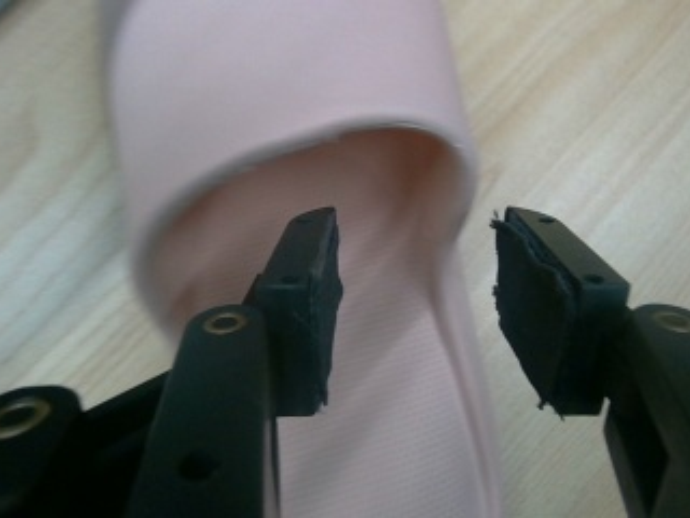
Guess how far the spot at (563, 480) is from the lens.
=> Approximately 16.4 centimetres
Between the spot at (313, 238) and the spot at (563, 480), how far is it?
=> Approximately 13.9 centimetres
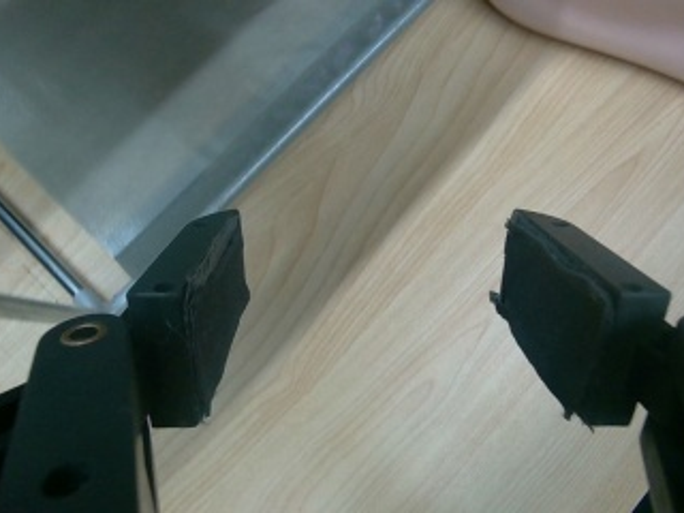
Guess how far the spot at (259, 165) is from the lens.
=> Approximately 28.5 centimetres
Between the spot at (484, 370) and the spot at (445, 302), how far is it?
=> Approximately 4.4 centimetres
